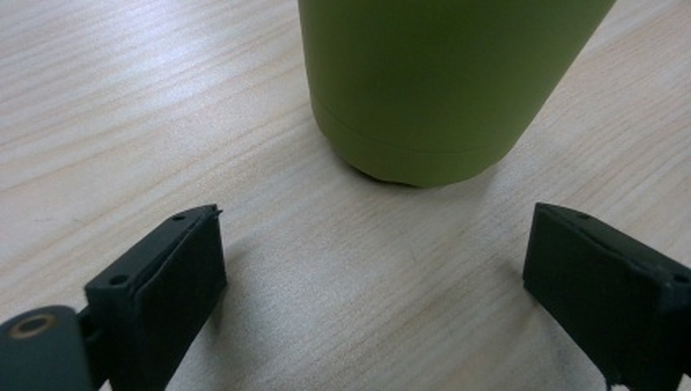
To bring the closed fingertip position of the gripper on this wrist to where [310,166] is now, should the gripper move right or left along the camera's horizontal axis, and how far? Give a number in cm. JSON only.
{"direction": "left", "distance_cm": 2.2}

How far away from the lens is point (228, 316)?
3.82 inches

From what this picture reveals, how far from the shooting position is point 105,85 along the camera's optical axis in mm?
137

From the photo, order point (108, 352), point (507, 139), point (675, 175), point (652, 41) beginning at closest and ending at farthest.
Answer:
point (108, 352)
point (507, 139)
point (675, 175)
point (652, 41)

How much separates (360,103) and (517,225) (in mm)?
64

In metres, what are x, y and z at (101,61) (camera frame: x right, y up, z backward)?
(-0.100, 0.055, -0.144)

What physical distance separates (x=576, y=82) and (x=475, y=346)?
0.11 metres

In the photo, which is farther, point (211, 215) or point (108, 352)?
point (211, 215)

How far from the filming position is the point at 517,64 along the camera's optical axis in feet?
0.23

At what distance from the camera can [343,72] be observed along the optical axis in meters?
0.08

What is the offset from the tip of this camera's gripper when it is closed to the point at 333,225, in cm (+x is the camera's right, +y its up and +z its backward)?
(-1.3, -0.2, 0.3)

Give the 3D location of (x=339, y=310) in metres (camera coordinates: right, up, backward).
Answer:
(-0.002, -0.032, -0.098)

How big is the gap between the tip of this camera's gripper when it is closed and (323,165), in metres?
0.03

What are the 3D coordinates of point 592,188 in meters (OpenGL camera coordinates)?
(0.083, 0.003, -0.118)

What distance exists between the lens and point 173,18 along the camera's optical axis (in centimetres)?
15.7

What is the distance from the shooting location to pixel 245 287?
0.10m

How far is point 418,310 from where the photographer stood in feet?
0.32

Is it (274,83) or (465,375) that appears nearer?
(465,375)

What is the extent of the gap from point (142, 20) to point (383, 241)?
0.15 metres

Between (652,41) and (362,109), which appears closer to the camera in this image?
(362,109)

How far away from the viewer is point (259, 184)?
4.60 inches

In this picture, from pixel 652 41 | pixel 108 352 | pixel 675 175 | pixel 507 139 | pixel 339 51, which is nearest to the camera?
pixel 108 352

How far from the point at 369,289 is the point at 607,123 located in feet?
0.36

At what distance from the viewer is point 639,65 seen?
145 millimetres

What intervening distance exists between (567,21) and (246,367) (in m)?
0.10

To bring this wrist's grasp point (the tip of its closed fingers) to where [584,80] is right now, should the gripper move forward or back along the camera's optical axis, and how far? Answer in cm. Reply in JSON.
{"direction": "forward", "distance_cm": 2.8}
